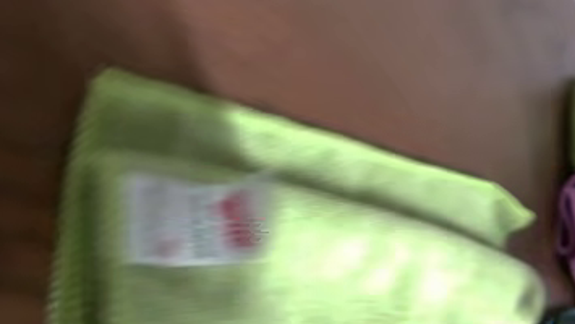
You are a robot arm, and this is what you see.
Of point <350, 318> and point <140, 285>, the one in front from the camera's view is point <140, 285>.
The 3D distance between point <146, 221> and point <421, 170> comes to 174 millimetres.
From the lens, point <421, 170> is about 267 millimetres away.
